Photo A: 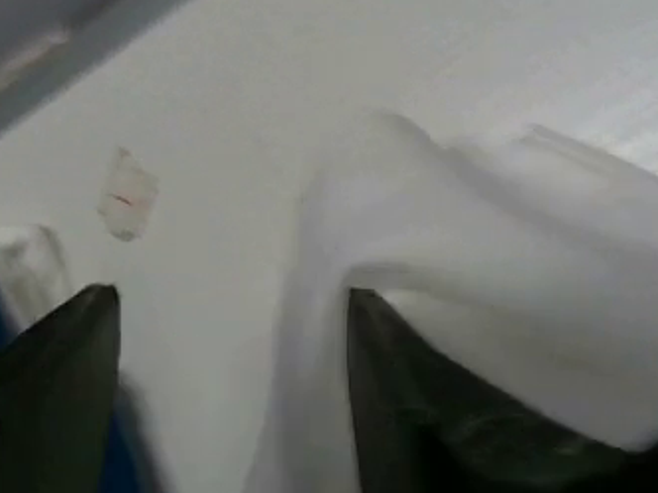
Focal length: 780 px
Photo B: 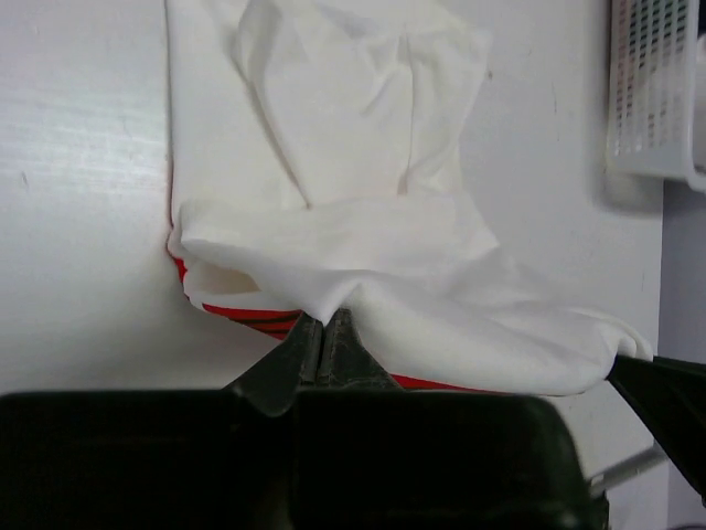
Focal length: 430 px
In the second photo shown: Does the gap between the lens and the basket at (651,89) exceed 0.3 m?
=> Yes
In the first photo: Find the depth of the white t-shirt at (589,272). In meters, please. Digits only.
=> 0.211
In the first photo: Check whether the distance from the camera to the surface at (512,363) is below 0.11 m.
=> No
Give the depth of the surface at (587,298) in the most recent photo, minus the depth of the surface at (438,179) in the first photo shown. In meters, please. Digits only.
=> 0.317
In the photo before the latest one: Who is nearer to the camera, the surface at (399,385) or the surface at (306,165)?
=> surface at (399,385)
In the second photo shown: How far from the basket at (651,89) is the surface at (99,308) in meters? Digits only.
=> 0.586
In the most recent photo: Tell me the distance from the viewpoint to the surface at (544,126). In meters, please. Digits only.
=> 0.481
